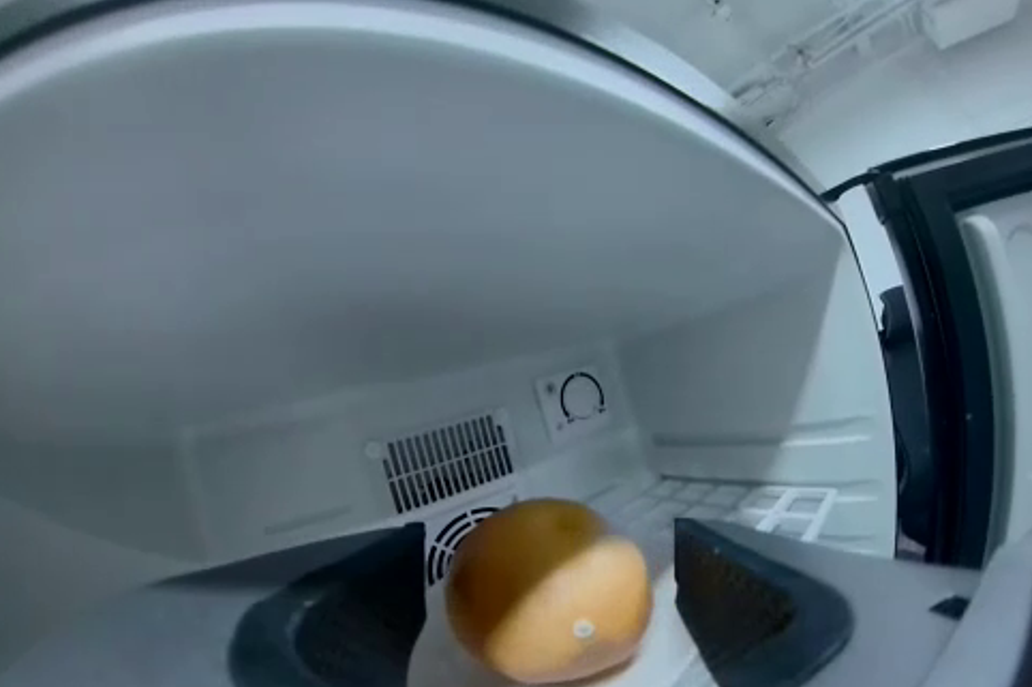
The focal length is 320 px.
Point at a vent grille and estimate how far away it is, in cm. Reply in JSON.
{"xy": [450, 461], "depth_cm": 21.8}
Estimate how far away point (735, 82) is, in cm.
185.2
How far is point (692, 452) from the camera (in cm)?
25.7
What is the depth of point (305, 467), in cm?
16.8
